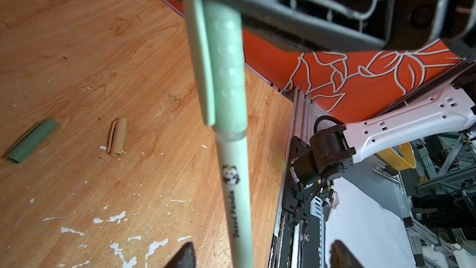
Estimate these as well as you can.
Which side of the dark green cap near (31, 146), left or right in the camera view, faces away from the tan cap near (117, 140)? Answer: Left.
Which direction, left or right, would the tan cap near (117, 140) need to go to end up on the other side of the dark green cap near (31, 146) as seen by the camera? Answer: Left.
